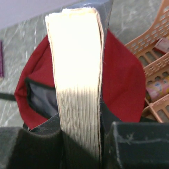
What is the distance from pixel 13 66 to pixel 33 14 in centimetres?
24.7

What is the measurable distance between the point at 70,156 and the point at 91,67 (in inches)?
1.98

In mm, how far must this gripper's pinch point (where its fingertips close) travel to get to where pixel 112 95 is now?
139

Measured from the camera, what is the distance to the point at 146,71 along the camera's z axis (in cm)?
37.6

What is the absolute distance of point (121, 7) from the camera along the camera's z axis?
1.757ft

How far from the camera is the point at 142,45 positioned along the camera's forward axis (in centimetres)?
42.1

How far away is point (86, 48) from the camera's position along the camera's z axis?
6.2 centimetres

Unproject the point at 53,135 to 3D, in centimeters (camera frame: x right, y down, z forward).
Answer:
(-1.3, 2.1, 6.4)

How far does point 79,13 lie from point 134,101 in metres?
0.27

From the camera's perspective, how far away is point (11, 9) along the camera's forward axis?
647 millimetres

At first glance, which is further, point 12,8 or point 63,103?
point 12,8

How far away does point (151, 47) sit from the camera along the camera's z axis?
0.44m

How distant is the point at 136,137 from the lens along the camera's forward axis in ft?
0.11

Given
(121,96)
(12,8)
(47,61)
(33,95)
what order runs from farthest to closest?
(12,8), (47,61), (33,95), (121,96)

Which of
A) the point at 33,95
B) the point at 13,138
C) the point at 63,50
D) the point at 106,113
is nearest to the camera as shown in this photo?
the point at 13,138

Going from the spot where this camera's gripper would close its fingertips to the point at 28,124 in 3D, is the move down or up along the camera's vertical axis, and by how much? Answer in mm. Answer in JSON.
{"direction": "down", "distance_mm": 105}

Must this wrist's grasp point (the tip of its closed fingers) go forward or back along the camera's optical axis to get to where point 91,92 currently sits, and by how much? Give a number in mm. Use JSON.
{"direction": "back", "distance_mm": 80}

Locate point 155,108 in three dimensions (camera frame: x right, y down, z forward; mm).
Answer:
(184, 61, 382)

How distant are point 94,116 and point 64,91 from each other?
0.02 m

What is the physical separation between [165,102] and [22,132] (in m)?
0.41

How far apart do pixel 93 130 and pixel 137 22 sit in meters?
0.51

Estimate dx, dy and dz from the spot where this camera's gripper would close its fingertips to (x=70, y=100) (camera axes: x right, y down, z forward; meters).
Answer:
(-0.011, -0.011, -0.077)

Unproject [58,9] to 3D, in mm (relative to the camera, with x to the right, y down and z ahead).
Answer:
(-109, -315, 649)

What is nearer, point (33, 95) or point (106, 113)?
point (106, 113)

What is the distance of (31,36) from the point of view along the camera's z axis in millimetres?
646

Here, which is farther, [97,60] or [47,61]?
[47,61]

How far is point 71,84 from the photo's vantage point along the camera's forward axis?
0.226ft
